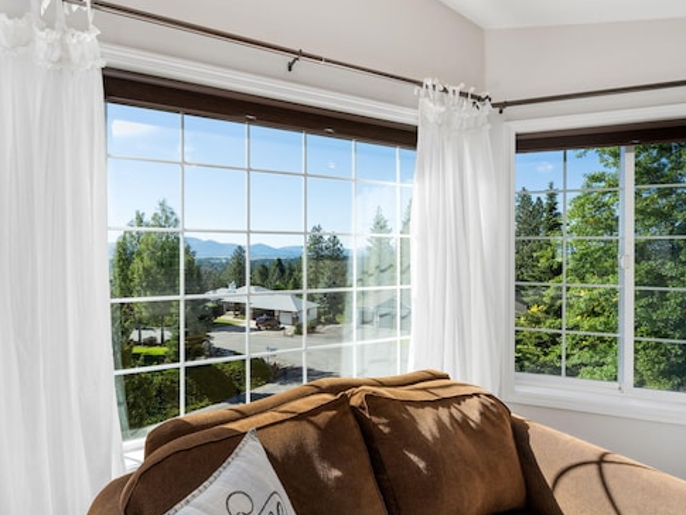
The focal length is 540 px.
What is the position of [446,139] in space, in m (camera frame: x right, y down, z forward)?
(0.54, -0.63, 2.93)

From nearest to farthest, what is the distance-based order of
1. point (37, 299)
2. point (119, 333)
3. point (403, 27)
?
point (37, 299) < point (119, 333) < point (403, 27)

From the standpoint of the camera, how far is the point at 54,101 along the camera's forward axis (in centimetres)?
160

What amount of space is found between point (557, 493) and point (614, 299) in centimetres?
165

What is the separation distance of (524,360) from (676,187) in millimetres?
1251

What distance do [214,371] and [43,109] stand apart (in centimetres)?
119

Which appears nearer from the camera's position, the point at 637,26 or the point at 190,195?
the point at 190,195

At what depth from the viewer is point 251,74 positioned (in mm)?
2206

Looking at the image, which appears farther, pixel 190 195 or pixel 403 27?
pixel 403 27

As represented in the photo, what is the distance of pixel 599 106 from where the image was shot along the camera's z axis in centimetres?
308

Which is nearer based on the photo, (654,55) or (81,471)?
(81,471)

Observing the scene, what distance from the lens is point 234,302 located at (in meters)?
2.31

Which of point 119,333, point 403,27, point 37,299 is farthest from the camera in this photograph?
point 403,27

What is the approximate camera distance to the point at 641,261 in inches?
122

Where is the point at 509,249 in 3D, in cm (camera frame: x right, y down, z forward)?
(98, -5, 329)

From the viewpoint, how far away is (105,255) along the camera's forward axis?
5.64ft

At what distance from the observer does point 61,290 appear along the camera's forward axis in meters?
1.60

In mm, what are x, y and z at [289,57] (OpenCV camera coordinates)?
(-237, -870, 2347)

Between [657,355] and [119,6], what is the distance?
10.1 feet

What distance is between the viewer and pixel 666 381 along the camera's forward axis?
10.0 ft

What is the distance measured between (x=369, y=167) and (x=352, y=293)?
2.20 ft

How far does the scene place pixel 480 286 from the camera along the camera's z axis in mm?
3041

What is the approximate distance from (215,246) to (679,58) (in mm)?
2526
